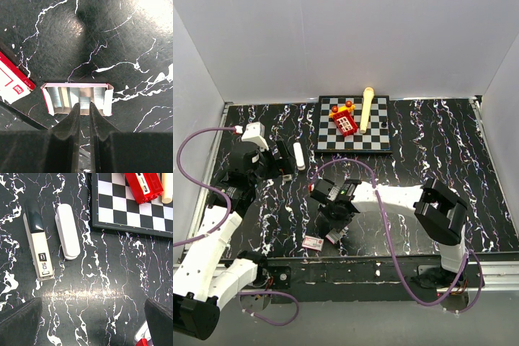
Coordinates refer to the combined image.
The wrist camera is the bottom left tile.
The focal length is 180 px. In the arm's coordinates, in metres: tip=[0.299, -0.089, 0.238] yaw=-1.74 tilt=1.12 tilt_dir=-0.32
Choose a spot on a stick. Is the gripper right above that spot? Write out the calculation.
Stick: at (168, 185)
Spot straight below the gripper: (59, 313)
Error right in the picture ≈ 0.246 m
Error up in the picture ≈ 0.321 m
Picture right, in the arm's axes = (cos(yaw), sin(yaw)) = (cos(-1.74), sin(-1.74)) = (-0.168, -0.986)
Picture up, in the arm's axes = (-sin(yaw), cos(yaw)) = (0.986, -0.168)
Move = error right × picture right + error up × picture up = 0.246 × (-0.168, -0.986) + 0.321 × (0.986, -0.168) = (0.275, -0.296) m
Goal = tip + move = (0.299, -0.089) + (0.275, -0.296) = (0.574, -0.385) m
Distance to move = √(0.275² + (-0.296)²) = 0.404 m
Lined up (within 0.02 m)? 0.404 ≥ 0.02, so no
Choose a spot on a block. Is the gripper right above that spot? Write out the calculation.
Block: at (143, 185)
Spot straight below the gripper: (59, 313)
Error right in the picture ≈ 0.189 m
Error up in the picture ≈ 0.322 m
Picture right, in the arm's axes = (cos(yaw), sin(yaw)) = (cos(-1.74), sin(-1.74)) = (-0.168, -0.986)
Picture up, in the arm's axes = (-sin(yaw), cos(yaw)) = (0.986, -0.168)
Move = error right × picture right + error up × picture up = 0.189 × (-0.168, -0.986) + 0.322 × (0.986, -0.168) = (0.286, -0.240) m
Goal = tip + move = (0.299, -0.089) + (0.286, -0.240) = (0.585, -0.329) m
Distance to move = √(0.286² + (-0.240)²) = 0.373 m
Lined up (within 0.02 m)? 0.373 ≥ 0.02, so no
